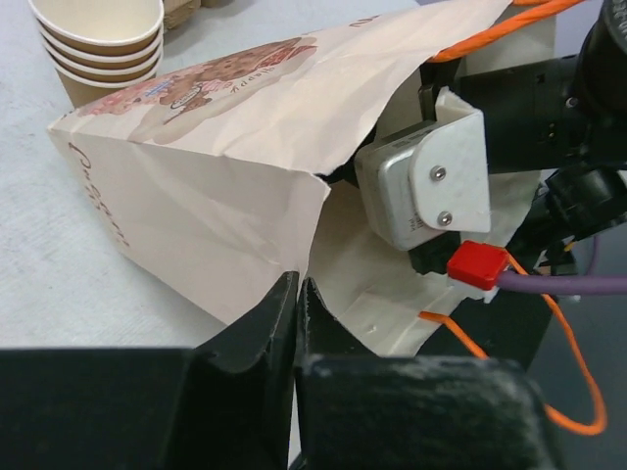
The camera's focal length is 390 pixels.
> Less than 100 cm from the camera: is that where point 554,251 is?
yes
> How far is point 198,35 from point 355,66 in cm? Reply in plain English.
Point 355,66 lies at a distance from point 198,35 of about 40.2 cm.
> I'd like the distance from the camera to point 181,62. (Unit: cm) Reply in plain English.
From where the picture was taken, point 181,62 is about 44.4 cm away.
> Estimate, in the real 3D scene, the distance from point 181,62 to point 603,115. (Unit: cm) Reply in plain English.
The direct distance between point 181,62 and point 603,115 works out to 42.2 cm.
> point 563,343 vs point 355,66, which is further away
Reply in plain English.
Between point 355,66 and point 563,343, the one that lies farther from the camera is point 563,343.
> Depth estimate for point 198,35, please. (Unit: cm) Reply in plain English.
The depth of point 198,35 is 46.8 cm.
> Please compute the straight-line distance between point 563,343 and point 554,251. (Unit: cm) Reply in plain English.
The distance from point 563,343 to point 554,251 is 12.3 cm.
> is the camera less than 54 cm away from point 63,93
yes
